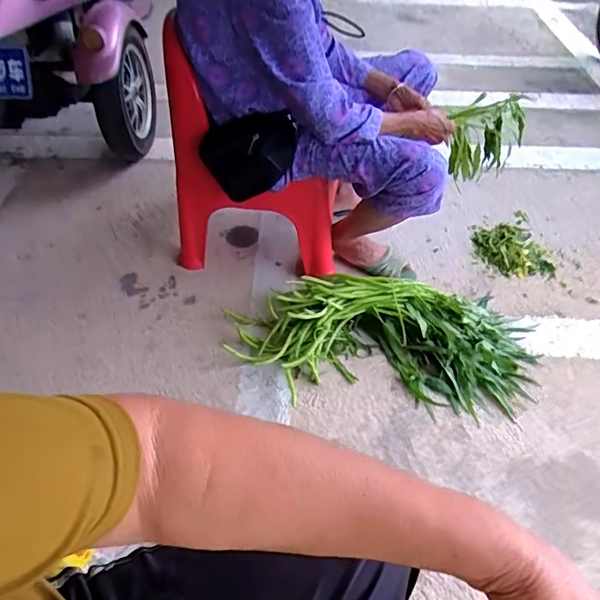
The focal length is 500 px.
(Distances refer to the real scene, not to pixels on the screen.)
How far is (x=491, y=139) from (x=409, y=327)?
49.5 centimetres

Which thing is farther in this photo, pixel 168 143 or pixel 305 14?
pixel 168 143

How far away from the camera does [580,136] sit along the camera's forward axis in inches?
74.58

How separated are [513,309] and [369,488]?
1.12 m

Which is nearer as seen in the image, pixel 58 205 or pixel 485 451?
pixel 485 451

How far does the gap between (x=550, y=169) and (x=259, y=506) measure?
177.6 cm

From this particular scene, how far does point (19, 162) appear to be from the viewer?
5.347ft

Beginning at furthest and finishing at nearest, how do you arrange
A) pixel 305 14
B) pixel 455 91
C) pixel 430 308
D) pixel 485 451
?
pixel 455 91, pixel 430 308, pixel 485 451, pixel 305 14

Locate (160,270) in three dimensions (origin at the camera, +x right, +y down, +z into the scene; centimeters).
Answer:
(-37.1, -7.8, 132.6)

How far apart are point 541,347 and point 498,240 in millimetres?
372

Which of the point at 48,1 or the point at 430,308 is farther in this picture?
the point at 48,1

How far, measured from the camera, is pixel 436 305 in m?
1.15

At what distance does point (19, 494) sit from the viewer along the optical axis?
210 millimetres

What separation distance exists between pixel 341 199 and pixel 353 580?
1.17 metres

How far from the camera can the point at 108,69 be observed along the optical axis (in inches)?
51.98

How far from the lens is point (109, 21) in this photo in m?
1.40

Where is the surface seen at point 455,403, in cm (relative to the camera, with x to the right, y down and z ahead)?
(32.8, 21.9, 105.3)

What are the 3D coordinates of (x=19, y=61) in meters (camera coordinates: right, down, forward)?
(-0.701, -0.595, 1.245)

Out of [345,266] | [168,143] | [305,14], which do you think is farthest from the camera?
[168,143]

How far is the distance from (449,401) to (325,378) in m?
0.27

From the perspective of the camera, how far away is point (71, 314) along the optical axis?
3.869 feet

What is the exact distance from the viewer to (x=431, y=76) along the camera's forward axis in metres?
1.27

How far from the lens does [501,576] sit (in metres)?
0.25
